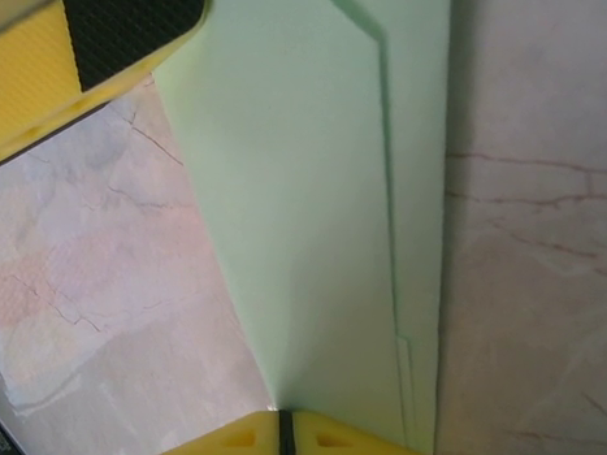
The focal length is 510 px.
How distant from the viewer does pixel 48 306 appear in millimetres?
177

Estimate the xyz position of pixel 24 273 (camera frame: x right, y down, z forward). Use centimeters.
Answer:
(-10.5, 1.7, 18.6)

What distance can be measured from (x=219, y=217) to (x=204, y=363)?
3.8cm

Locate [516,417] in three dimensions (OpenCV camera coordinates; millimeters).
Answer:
(25, 23, 60)

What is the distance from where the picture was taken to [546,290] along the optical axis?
0.054 m

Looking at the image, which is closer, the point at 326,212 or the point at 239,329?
the point at 326,212

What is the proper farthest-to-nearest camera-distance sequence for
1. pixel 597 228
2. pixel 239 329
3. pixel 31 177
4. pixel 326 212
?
pixel 31 177, pixel 239 329, pixel 326 212, pixel 597 228

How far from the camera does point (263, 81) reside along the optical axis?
7.2cm

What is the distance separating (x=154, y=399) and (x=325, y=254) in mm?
88

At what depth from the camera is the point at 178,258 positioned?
0.340 feet

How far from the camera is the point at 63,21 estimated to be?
70 millimetres

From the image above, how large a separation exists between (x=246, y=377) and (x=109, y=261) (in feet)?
0.170

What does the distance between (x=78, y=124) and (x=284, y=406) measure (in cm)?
7.8

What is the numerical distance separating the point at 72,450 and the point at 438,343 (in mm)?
218

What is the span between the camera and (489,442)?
64 millimetres

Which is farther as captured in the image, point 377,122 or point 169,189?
point 169,189

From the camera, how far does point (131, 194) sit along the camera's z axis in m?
0.109

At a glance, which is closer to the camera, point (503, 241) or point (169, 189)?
point (503, 241)

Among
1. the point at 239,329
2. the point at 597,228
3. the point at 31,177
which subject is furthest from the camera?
the point at 31,177

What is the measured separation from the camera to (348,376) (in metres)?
0.079

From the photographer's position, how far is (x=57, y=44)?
71 millimetres

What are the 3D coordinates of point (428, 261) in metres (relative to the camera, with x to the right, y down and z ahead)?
(0.015, 0.004, 0.063)
